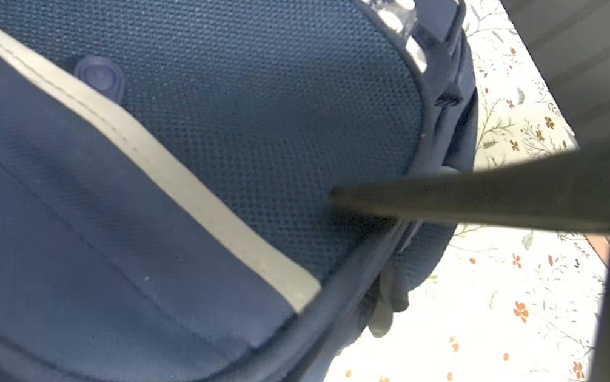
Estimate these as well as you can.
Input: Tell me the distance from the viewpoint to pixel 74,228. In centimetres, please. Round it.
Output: It's roughly 8 cm from the lens.
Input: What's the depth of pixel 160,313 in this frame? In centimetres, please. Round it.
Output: The camera is 8 cm from pixel 160,313.
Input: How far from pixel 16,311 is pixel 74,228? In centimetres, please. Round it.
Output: Straight line: 2 cm.
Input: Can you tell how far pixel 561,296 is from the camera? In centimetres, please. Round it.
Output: About 46 cm from the camera.
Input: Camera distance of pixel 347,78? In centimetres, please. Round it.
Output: Pixel 347,78 sits about 14 cm away.
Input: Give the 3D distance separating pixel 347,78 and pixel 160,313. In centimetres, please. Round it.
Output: Approximately 9 cm.
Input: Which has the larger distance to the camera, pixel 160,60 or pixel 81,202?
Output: Farther: pixel 160,60
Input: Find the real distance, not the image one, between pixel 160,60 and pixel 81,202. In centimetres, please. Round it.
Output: About 5 cm apart.
